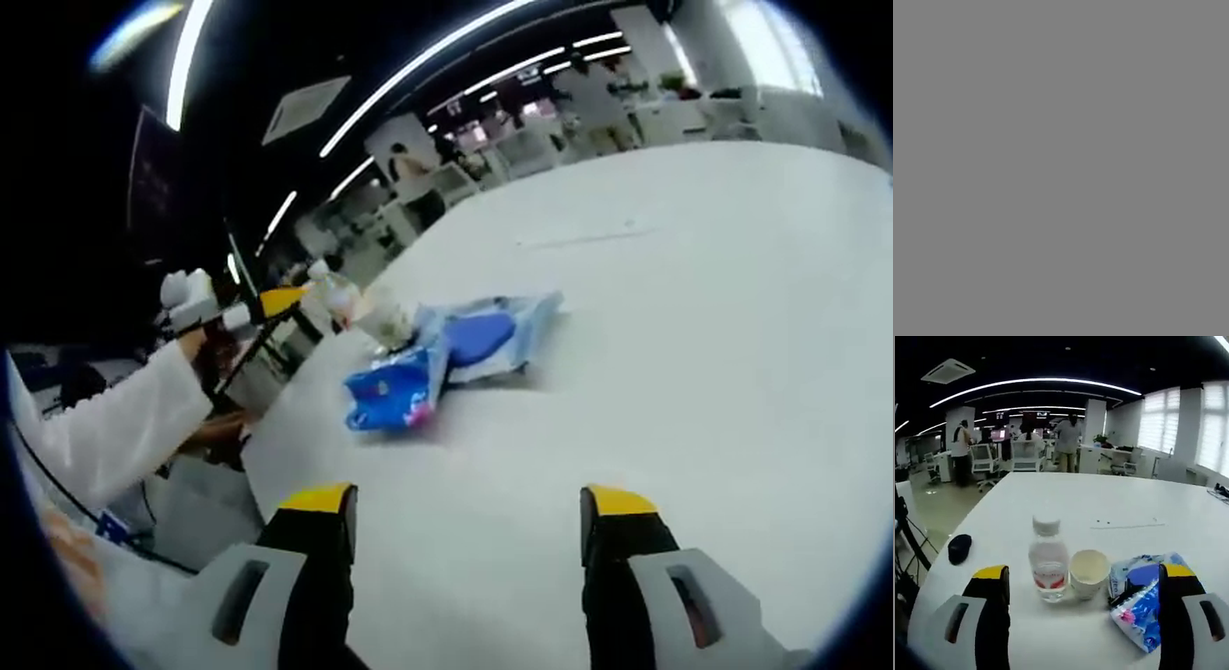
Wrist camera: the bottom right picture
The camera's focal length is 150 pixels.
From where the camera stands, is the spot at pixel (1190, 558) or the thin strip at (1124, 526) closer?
the spot at pixel (1190, 558)
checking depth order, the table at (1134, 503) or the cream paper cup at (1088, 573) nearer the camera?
the cream paper cup
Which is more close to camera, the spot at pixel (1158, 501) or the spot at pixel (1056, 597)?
the spot at pixel (1056, 597)
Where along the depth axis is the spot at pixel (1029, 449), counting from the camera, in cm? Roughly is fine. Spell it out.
two hundred thirteen centimetres
